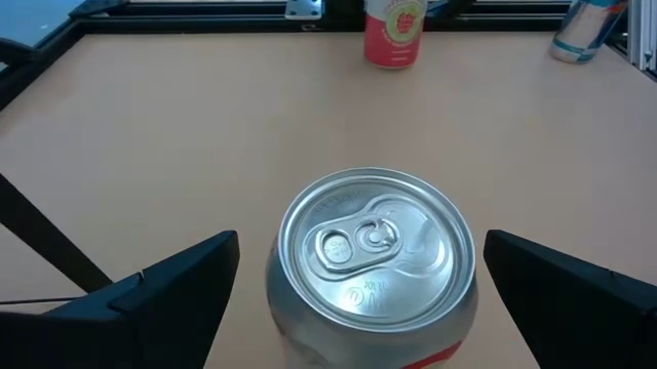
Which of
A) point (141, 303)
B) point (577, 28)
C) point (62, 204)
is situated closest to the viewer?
point (141, 303)

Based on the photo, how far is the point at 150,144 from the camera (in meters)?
0.314

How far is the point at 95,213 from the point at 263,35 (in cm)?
34.1

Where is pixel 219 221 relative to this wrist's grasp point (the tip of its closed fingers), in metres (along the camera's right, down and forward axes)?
(-0.096, 0.006, 0.144)

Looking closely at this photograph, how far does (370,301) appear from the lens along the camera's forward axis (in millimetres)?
85

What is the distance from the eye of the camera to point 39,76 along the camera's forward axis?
0.397 metres

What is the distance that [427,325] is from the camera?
0.081m

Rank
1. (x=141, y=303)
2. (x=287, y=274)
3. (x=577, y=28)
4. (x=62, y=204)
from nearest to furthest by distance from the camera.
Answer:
(x=141, y=303) < (x=287, y=274) < (x=62, y=204) < (x=577, y=28)

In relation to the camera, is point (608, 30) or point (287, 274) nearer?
point (287, 274)

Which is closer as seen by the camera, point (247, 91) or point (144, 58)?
point (247, 91)

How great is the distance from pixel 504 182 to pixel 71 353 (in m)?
0.305

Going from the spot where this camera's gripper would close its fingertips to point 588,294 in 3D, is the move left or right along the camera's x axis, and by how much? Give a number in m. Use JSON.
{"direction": "right", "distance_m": 0.044}

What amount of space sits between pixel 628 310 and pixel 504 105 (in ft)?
1.173

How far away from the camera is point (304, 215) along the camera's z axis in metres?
0.101

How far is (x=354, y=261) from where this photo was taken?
91mm

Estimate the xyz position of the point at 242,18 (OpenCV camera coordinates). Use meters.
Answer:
(-0.129, -0.246, 0.478)

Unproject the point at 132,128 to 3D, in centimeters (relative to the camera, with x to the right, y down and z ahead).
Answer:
(-19.9, -6.0, 33.0)

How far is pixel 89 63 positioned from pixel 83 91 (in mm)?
71

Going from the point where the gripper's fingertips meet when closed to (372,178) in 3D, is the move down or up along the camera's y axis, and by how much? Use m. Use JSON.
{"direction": "up", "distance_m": 0.022}

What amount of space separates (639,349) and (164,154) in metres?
0.329

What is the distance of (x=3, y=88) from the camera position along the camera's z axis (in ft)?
1.171

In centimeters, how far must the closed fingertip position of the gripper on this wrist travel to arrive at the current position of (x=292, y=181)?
18.1

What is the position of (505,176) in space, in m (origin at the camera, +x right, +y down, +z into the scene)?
(0.154, -0.011, 0.293)

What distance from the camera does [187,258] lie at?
8.2 cm

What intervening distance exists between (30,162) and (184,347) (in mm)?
329

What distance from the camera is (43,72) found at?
402 mm

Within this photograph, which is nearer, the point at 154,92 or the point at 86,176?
the point at 86,176
